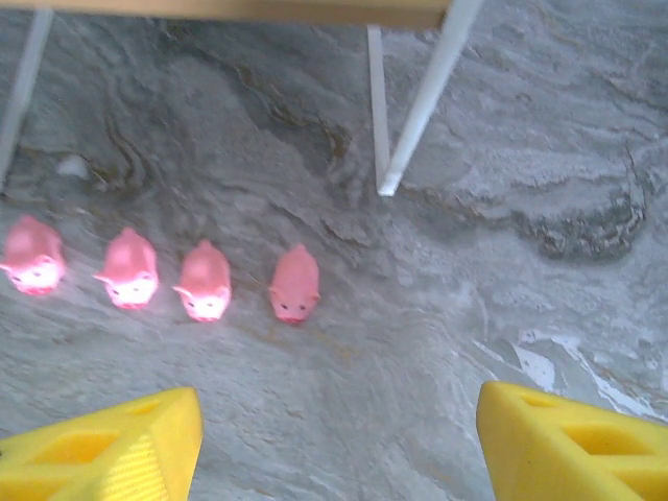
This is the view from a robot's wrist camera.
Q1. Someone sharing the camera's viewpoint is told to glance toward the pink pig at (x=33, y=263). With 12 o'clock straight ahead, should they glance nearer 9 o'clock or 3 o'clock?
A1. 9 o'clock

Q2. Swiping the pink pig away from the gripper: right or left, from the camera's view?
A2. left

